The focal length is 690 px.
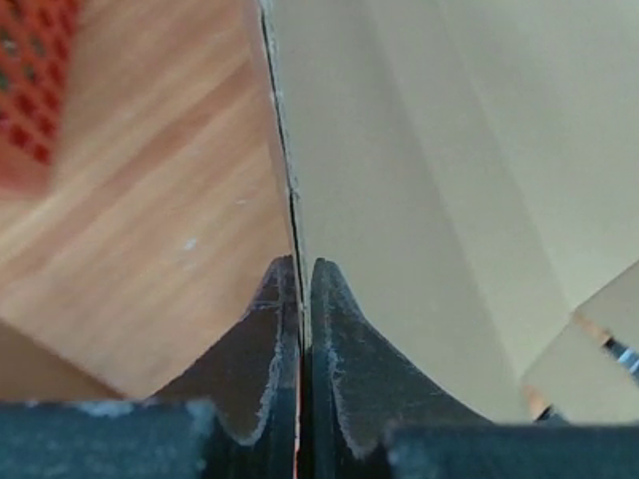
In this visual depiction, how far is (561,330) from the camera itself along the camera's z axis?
39.0 cm

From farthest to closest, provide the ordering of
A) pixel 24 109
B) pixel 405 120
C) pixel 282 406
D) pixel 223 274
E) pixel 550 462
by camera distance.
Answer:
pixel 223 274 > pixel 405 120 > pixel 24 109 > pixel 282 406 > pixel 550 462

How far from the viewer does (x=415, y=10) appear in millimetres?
358

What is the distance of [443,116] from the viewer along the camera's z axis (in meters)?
0.361

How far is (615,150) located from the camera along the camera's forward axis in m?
0.409

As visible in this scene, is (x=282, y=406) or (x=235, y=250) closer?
(x=282, y=406)

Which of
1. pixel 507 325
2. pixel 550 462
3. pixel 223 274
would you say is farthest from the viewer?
pixel 223 274

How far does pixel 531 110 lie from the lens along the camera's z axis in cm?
39.0

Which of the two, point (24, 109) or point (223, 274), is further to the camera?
point (223, 274)

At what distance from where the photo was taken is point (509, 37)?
0.385 m

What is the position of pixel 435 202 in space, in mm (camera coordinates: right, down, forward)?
(59, -19, 349)

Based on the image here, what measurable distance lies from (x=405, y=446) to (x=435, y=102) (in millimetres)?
340

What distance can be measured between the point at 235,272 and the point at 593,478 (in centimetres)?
37.0

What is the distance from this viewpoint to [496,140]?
1.251ft

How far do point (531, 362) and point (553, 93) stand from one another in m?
0.153

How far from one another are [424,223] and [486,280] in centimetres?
5.6

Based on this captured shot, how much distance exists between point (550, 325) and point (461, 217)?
8.4 centimetres

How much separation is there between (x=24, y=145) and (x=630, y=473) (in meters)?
0.324

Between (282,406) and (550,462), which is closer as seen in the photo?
(550,462)

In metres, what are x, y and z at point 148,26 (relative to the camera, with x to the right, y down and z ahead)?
(-0.103, -0.129, 0.407)

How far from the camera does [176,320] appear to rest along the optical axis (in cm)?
39.0

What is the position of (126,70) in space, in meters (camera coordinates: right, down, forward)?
(-0.115, -0.100, 0.402)

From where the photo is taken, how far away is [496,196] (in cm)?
37.6
